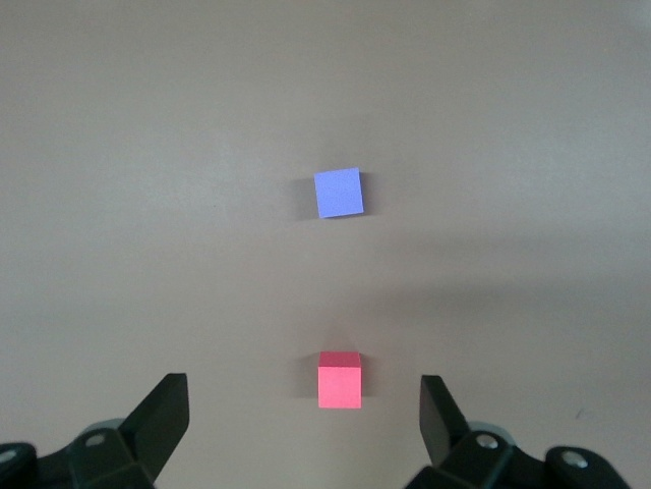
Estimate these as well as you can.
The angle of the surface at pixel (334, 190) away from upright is 89 degrees.
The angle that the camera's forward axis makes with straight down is 5 degrees.
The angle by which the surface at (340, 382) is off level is 1 degree.
